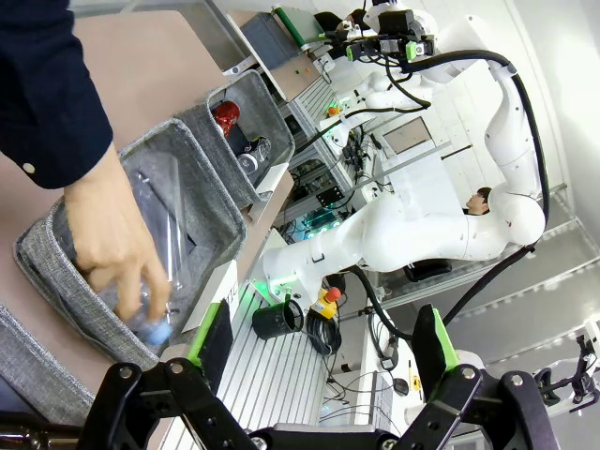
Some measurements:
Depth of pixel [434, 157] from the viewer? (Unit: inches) 76.3
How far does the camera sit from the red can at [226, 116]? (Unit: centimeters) 68.2
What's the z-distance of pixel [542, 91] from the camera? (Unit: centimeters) 250.8
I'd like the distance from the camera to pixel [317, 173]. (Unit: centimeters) 213.4
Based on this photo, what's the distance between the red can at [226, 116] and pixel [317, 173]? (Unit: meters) 1.481
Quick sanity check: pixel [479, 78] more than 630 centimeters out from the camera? Nope.
